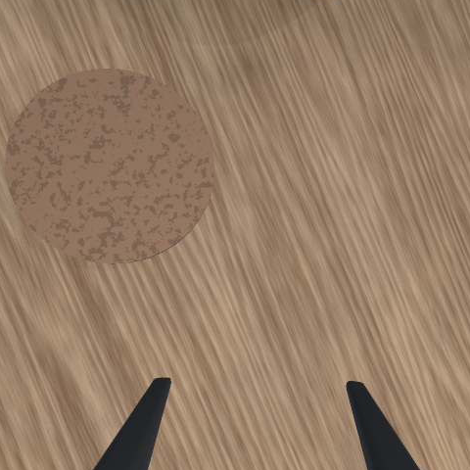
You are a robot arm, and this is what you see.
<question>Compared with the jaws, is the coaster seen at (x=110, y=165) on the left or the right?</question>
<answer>Left!</answer>
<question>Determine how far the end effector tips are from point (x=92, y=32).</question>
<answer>About 190 mm.</answer>
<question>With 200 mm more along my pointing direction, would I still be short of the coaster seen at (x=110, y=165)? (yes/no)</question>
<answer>No.</answer>
